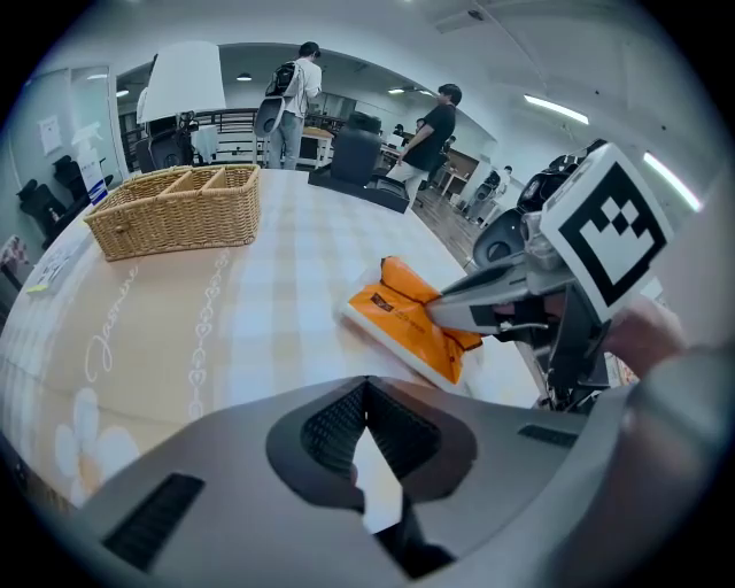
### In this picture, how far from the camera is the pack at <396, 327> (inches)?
6.9 inches or so.

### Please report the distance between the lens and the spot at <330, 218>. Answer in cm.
It's roughly 34.4 centimeters from the lens.

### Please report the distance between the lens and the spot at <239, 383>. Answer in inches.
Depth: 4.9 inches.

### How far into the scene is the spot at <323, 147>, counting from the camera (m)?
It's roughly 2.561 meters from the lens.

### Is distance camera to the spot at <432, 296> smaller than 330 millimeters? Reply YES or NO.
YES

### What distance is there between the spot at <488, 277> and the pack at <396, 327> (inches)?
They're about 4.1 inches apart.

